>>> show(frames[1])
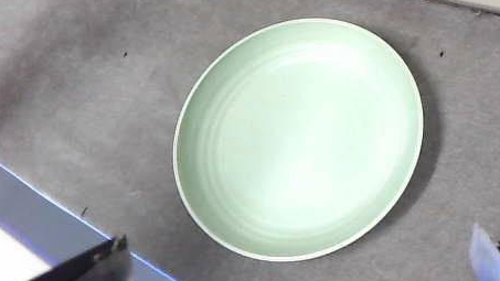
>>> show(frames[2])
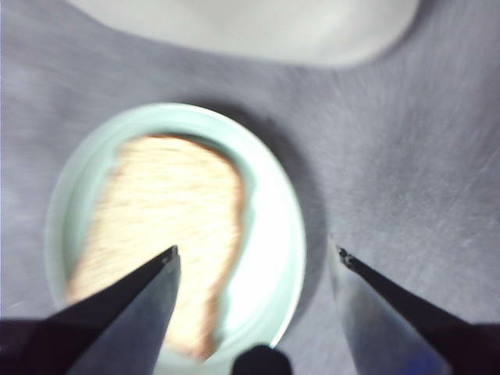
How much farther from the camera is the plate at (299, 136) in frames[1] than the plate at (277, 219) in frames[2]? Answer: 14.9 cm
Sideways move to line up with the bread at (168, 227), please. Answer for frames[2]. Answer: left by 6.2 cm
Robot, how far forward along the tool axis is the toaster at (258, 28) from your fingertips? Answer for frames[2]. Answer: 9.6 cm
